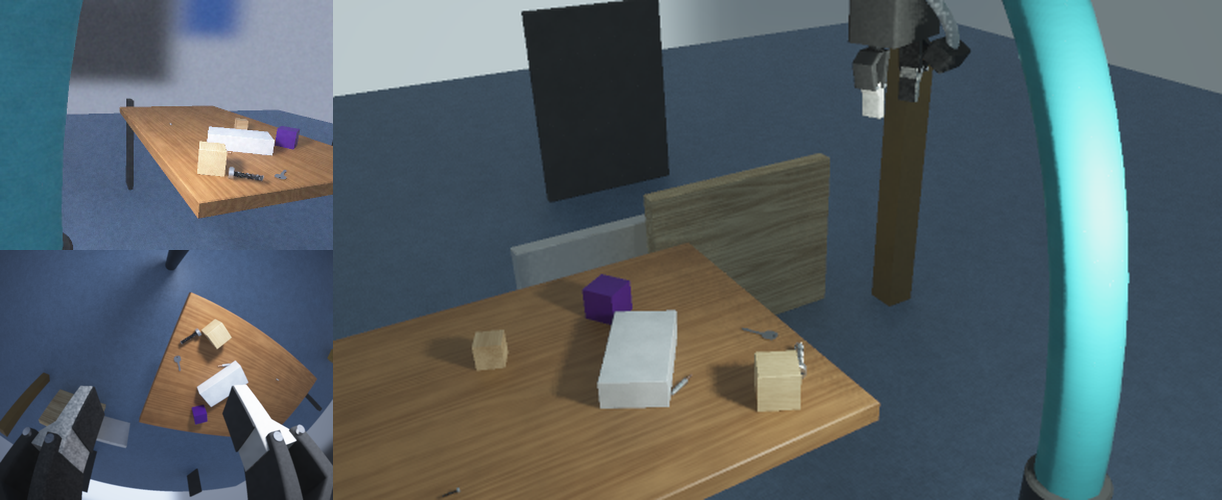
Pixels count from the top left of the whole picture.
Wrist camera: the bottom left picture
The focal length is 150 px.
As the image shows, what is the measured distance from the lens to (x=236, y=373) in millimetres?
430

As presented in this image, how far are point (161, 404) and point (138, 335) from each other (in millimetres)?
823

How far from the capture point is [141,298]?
3.392 feet

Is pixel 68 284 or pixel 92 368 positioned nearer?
pixel 68 284

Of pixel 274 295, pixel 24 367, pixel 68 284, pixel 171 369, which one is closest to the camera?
pixel 171 369

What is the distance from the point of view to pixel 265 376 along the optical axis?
49.2cm

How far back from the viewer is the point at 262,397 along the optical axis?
0.552 meters

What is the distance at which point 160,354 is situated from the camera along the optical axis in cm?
129.7

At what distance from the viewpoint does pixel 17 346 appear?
1.098 metres

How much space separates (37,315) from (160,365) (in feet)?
4.816

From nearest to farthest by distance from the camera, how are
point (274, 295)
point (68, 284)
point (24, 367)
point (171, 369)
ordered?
point (171, 369) < point (68, 284) < point (274, 295) < point (24, 367)

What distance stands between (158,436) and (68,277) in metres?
2.095

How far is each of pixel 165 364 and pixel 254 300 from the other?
1.185 meters

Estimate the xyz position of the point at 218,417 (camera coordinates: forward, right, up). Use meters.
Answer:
(0.591, 0.224, -0.184)

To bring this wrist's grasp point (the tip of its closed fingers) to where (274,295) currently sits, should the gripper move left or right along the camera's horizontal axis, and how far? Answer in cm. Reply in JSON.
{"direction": "right", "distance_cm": 103.9}

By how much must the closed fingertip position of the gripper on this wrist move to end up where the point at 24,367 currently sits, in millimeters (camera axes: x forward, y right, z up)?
(1164, -1784, 110)

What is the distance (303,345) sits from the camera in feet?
4.227

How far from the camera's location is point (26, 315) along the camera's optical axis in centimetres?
94.6

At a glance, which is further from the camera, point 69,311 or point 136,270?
point 69,311

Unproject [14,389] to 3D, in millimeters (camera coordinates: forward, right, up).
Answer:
(1403, -2341, -224)

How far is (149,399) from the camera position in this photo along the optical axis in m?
0.515

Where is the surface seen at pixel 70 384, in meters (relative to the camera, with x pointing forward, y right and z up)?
(1.404, -1.075, -0.101)

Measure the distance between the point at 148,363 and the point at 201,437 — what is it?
4.526 feet

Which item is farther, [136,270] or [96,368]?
[96,368]

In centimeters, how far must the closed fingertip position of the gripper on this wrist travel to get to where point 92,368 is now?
144.7

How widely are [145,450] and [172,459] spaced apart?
0.566 meters
